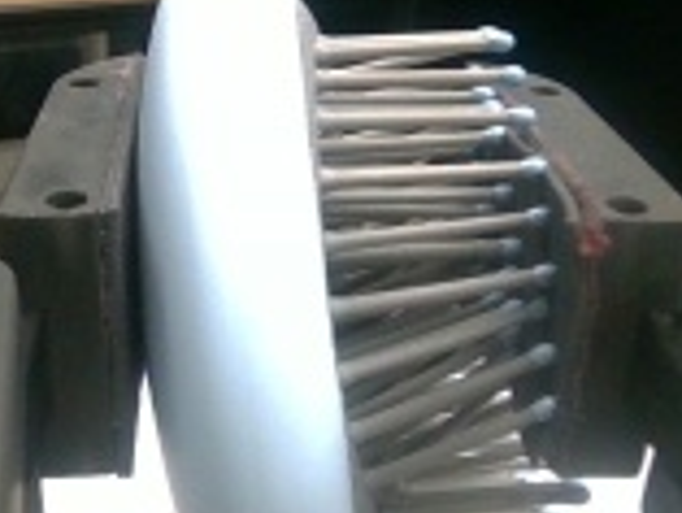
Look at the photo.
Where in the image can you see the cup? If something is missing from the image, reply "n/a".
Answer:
n/a
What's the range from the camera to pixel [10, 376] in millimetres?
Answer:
~67 millimeters
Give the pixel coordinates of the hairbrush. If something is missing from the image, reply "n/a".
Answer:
[249, 402]
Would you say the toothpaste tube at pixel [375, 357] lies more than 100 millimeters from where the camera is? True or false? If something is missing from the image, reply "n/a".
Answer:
n/a
